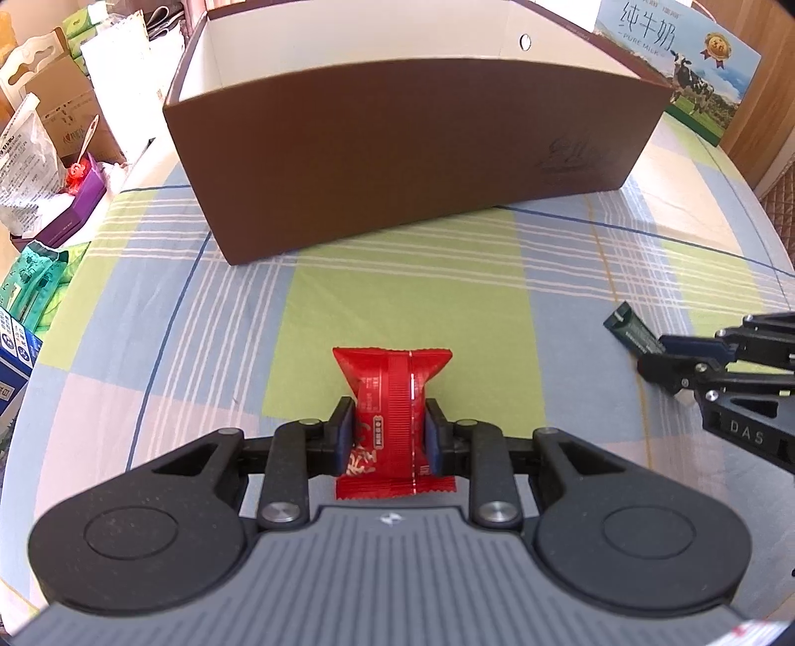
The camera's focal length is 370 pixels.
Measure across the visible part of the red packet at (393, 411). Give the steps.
Actual size ~ 5.6 cm
Edges: (392, 350), (395, 496)
Size in the image = sqrt((395 - 392)**2 + (496 - 350)**2) = 146 px
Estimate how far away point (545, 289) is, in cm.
22.6
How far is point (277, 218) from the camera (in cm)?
20.0
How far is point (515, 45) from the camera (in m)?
0.34
